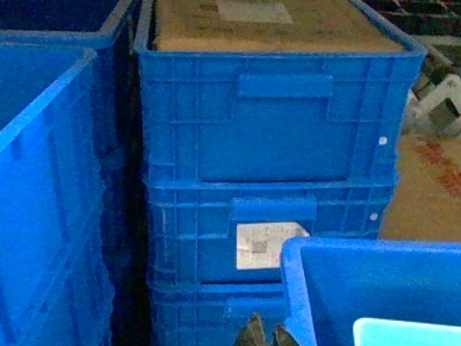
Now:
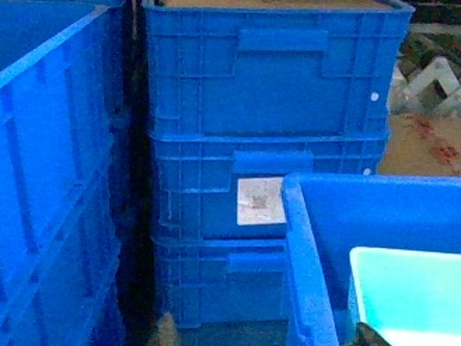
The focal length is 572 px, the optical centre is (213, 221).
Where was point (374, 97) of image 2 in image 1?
[383, 141]
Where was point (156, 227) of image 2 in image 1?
[151, 272]
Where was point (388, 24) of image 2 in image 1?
[399, 67]
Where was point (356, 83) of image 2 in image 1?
[363, 128]
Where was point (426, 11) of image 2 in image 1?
[439, 24]
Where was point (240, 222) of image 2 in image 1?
[239, 266]
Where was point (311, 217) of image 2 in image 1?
[311, 285]
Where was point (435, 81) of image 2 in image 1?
[447, 100]
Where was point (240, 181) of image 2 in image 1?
[239, 227]
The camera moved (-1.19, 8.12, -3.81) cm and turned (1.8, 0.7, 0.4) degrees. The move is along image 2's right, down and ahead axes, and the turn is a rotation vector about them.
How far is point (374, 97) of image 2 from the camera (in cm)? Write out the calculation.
Same point in image 1: (383, 141)
Lens distortion: small
With the camera's turn undone = (383, 141) rotated by (-1.8, -0.7, -0.4) degrees = (374, 158)
Shift in y = 158 − 97 = 61 px
Pixels from centre = 158 − 221 = -63 px
Depth = (focal length × move down − pixels from centre × move ahead) ÷ shift = (572 × 8.12 − (-63) × (-3.81)) ÷ 61 = (4644.64 − 240.03) ÷ 61 = 4404.61 ÷ 61 = 72.2 cm
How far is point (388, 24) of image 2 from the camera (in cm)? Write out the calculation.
Same point in image 1: (399, 67)
Lens distortion: small
With the camera's turn undone = (399, 67) rotated by (-1.8, -0.7, -0.4) degrees = (389, 85)
Shift in y = 85 − 24 = 61 px
Pixels from centre = 85 − 221 = -136 px
Depth = (focal length × move down − pixels from centre × move ahead) ÷ shift = (572 × 8.12 − (-136) × (-3.81)) ÷ 61 = (4644.64 − 518.16) ÷ 61 = 4126.48 ÷ 61 = 67.6 cm
